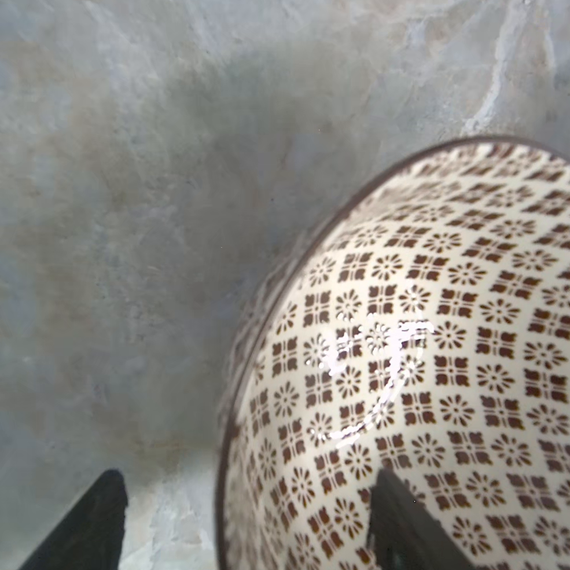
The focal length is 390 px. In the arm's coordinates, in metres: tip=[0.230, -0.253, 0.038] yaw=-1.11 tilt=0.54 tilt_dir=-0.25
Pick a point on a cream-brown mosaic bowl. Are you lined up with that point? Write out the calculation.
Cream-brown mosaic bowl: at (437, 351)
Going straight down, the gripper lands at: (210, 435)
Error right in the picture: about 0.076 m
Error up in the picture: about 0.022 m
Picture right, in the arm's axes = (cos(yaw), sin(yaw)) = (cos(-1.11), sin(-1.11)) = (0.445, -0.896)
Picture up, in the arm's axes = (-sin(yaw), cos(yaw)) = (0.896, 0.445)
Move = error right * picture right + error up * picture up = 0.076 * (0.445, -0.896) + 0.022 * (0.896, 0.445) = (0.054, -0.058) m
New position = tip + move = (0.230, -0.253) + (0.054, -0.058) = (0.284, -0.311) m
Distance to move = sqrt(0.054^2 + (-0.058)^2) = 0.079 m
Lined up (within 0.02 m)? 0.079 >= 0.02, so no
